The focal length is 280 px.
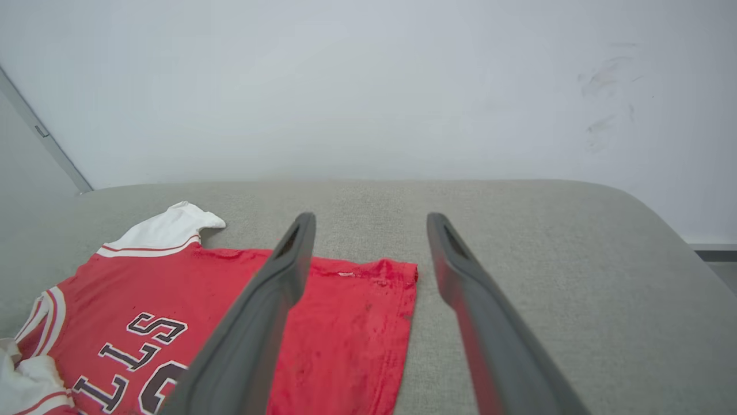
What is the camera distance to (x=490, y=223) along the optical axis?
36.0 centimetres

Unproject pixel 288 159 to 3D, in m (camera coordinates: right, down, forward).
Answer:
(-0.193, -0.110, 0.700)

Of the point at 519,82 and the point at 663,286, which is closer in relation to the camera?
the point at 663,286

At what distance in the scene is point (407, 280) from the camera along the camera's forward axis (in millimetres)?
279

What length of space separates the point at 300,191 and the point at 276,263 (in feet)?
1.344

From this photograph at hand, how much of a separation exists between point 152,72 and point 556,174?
0.937 meters

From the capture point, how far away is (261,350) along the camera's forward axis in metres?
0.062

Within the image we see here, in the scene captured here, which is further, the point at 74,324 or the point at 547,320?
the point at 74,324

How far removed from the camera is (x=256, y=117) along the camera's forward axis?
0.648 meters

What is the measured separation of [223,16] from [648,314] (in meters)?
0.771

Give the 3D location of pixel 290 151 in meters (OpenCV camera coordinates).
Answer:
(-0.185, -0.127, 0.685)

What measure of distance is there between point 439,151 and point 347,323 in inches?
18.27

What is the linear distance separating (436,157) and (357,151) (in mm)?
179

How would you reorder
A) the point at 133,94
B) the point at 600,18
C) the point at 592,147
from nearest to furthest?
the point at 600,18
the point at 592,147
the point at 133,94

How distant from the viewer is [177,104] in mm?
665

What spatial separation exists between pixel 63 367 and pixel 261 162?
0.534 meters

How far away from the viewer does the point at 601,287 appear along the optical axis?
0.272m

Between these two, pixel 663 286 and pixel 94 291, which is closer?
pixel 663 286

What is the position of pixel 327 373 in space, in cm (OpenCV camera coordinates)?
(-3.2, 14.0, 22.9)

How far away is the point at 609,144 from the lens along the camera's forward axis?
1.813ft

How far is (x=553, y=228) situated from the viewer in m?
0.345

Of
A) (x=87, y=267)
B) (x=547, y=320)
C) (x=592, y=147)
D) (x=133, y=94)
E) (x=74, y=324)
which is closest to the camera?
(x=547, y=320)

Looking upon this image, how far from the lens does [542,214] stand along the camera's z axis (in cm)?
37.0
